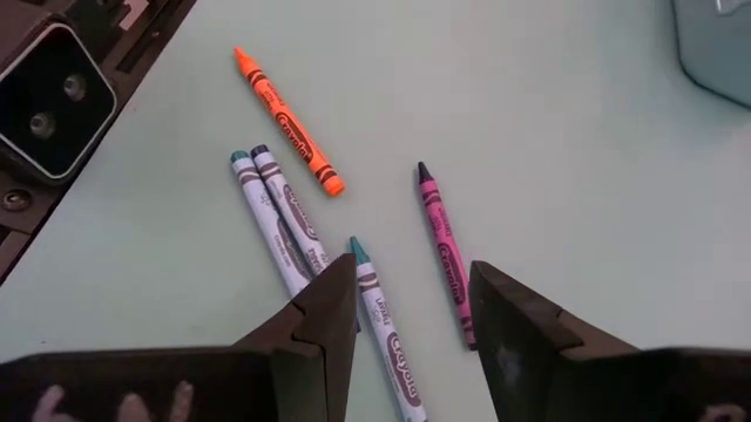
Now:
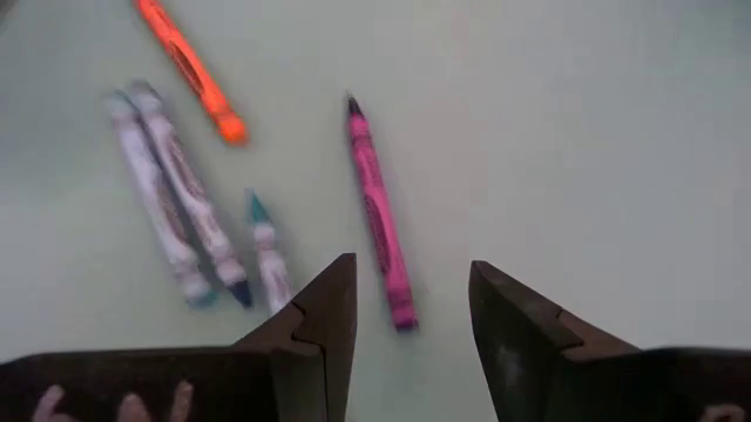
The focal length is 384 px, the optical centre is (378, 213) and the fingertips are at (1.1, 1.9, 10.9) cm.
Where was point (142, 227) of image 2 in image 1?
[264, 262]
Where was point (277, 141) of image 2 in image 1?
[367, 196]
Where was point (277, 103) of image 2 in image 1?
[364, 166]
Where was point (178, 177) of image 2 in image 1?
[296, 220]
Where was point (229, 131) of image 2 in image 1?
[331, 186]
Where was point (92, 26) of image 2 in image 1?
[213, 97]
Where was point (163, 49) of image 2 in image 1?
[272, 118]
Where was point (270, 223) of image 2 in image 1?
[370, 262]
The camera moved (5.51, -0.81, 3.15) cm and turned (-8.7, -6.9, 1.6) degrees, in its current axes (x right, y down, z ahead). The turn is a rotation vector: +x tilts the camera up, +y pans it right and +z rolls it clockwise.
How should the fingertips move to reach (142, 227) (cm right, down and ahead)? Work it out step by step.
Match in image 1: (264, 262)
Lens distortion: small
Corrected for the turn = (264, 262) rotated by (8.7, 6.9, -1.6) degrees = (314, 205)
Disparity in x = 314 - 142 = 172 px
Pixels from centre = 314 - 378 = -64 px
Depth = (focal length * move right - pixels from centre * move ahead) / disparity = (384 * 5.51 - (-64) * 3.15) / 172 = (2115.84 - (-201.6)) / 172 = 2317.44 / 172 = 13.5 cm
Right of the camera = (x - centre x) * depth / focal length = (142 - 378) * 13.5 / 384 = -8.3 cm
Down from the camera = (y - centre y) * depth / focal length = (227 - 213) * 13.5 / 384 = 0.5 cm
From the fingertips = (right, down, depth) - fingertips = (-8.3, 0.5, 13.5) - (1.1, 1.9, 10.9) = (-9.4, -1.4, 2.6) cm
Between the fingers? no
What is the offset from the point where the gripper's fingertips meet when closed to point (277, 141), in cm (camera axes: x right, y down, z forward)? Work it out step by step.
Match in image 1: (367, 196)
Lens distortion: small
Corrected for the turn = (367, 196) rotated by (8.7, 6.9, -1.6) degrees = (412, 136)
Disparity in x = 412 - 277 = 135 px
Pixels from centre = 412 - 378 = 34 px
Depth = (focal length * move right - pixels from centre * move ahead) / disparity = (384 * 5.51 - 34 * 3.15) / 135 = (2115.84 - 107.1) / 135 = 2008.74 / 135 = 14.9 cm
Right of the camera = (x - centre x) * depth / focal length = (277 - 378) * 14.9 / 384 = -3.9 cm
Down from the camera = (y - centre y) * depth / focal length = (141 - 213) * 14.9 / 384 = -2.8 cm
From the fingertips = (right, down, depth) - fingertips = (-3.9, -2.8, 14.9) - (1.1, 1.9, 10.9) = (-5.0, -4.7, 4.0) cm
Between the fingers? no
